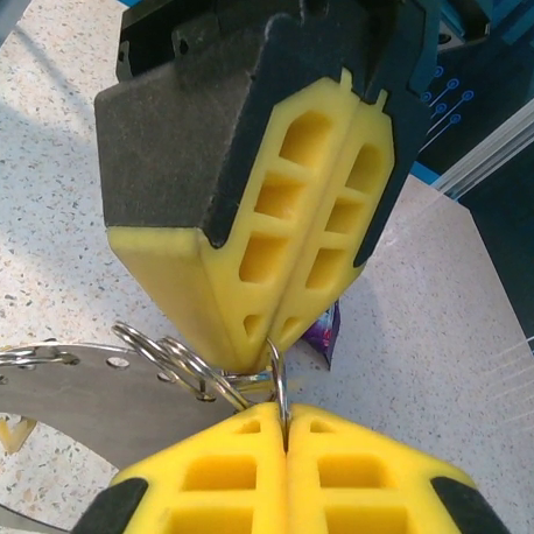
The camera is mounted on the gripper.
| sideways move to the purple snack packet | right by 30 millimetres |
| lateral correction for the metal plate at x=119, y=410 | left by 43 millimetres |
| end effector to the metal plate at x=119, y=410 axial | 20 millimetres |
| the purple snack packet forward offset from fingertips along the gripper's axis | 233 millimetres |
